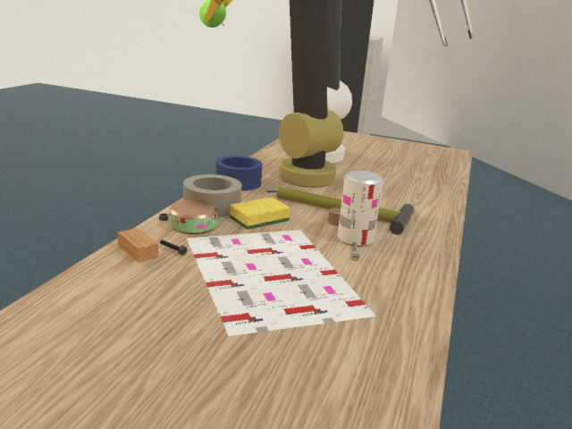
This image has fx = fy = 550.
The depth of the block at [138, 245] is 33.8 in.
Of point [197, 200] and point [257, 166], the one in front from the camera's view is point [197, 200].
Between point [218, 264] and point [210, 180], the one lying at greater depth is point [210, 180].
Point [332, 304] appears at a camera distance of 31.0 in.
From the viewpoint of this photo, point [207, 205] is 39.7 in away.
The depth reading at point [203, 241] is 37.2 in.
